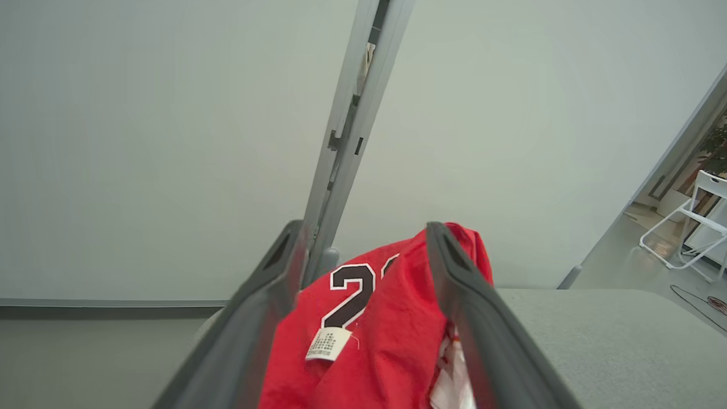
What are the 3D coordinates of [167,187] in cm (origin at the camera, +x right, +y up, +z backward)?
(-33.9, 2.9, -50.3)

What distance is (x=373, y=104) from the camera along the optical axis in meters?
0.554

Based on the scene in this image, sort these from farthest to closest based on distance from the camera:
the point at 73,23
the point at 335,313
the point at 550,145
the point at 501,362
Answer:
the point at 550,145 → the point at 73,23 → the point at 335,313 → the point at 501,362

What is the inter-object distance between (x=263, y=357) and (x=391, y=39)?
0.541 metres

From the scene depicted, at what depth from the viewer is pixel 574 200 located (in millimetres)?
889

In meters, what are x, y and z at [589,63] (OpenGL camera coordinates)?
(0.497, 0.311, -0.654)

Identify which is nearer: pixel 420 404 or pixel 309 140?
pixel 420 404

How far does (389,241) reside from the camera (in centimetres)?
73.3

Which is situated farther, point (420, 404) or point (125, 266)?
point (125, 266)

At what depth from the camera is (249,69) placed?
45.8 cm

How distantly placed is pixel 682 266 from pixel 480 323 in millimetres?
3652

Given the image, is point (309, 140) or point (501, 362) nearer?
point (501, 362)

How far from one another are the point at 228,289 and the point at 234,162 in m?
0.301

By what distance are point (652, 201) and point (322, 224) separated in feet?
16.778

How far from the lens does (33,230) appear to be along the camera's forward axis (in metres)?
0.460

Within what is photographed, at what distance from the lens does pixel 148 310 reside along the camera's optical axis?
2.138 feet

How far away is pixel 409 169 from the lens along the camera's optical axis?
646 millimetres

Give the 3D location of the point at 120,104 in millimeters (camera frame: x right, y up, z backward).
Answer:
(-359, 148, -422)

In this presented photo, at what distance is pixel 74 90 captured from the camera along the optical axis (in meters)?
0.393

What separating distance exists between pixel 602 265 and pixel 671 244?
5.548ft

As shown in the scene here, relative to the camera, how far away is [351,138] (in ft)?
1.887

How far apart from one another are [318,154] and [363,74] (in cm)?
16.3

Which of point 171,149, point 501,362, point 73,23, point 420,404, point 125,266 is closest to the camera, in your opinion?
point 501,362
